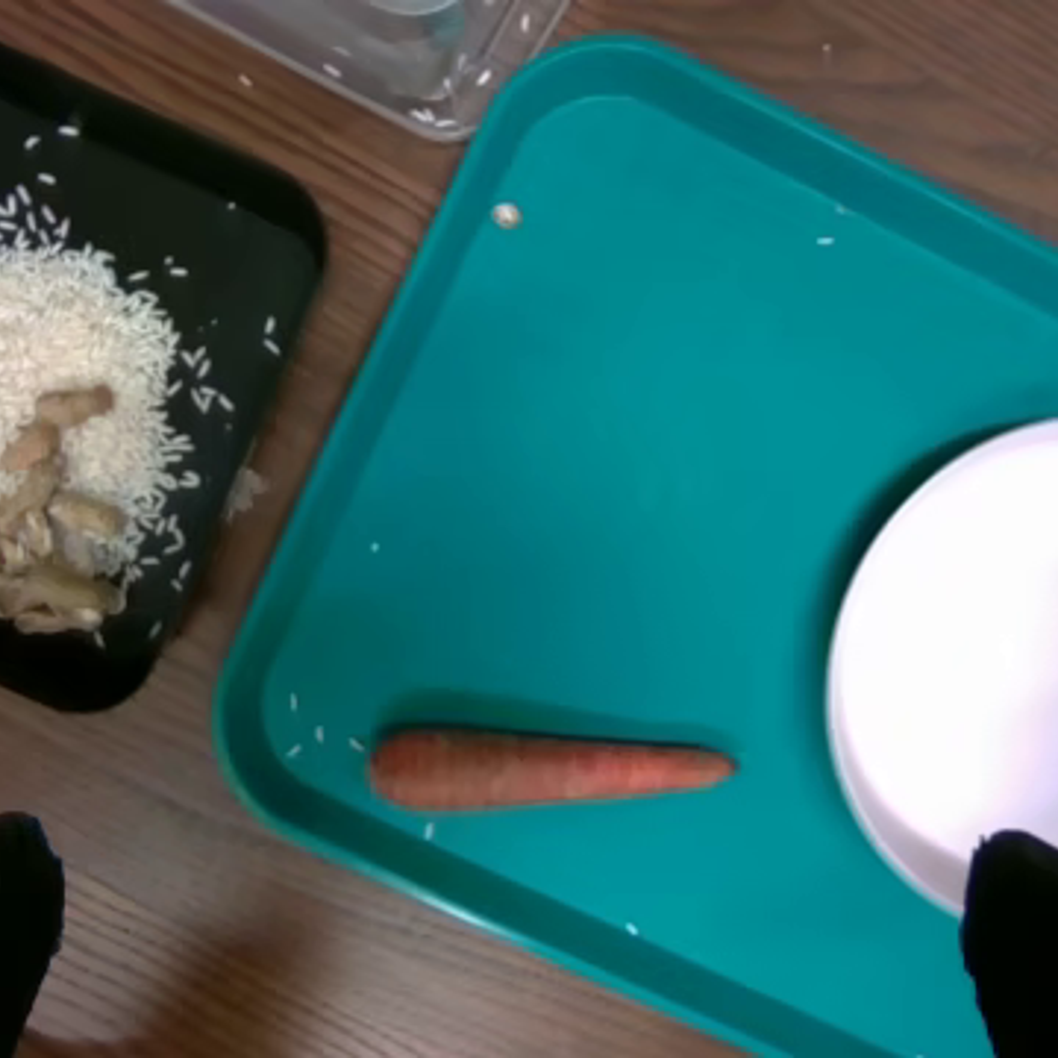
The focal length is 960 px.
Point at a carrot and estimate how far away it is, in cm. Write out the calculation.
Location: (442, 768)
Edge pixels: (368, 769), (733, 769)
Size in pixels = 733 − 368 = 365 px
Physical size ≈ 12.9 cm
Depth = focal length × physical size / size in pixels = 960 × 12.9 / 365 = 33.9 cm
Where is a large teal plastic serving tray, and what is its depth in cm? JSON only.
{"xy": [683, 362], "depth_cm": 34.1}
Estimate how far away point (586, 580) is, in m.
0.345
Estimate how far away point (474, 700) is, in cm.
34.7
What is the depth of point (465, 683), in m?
0.347
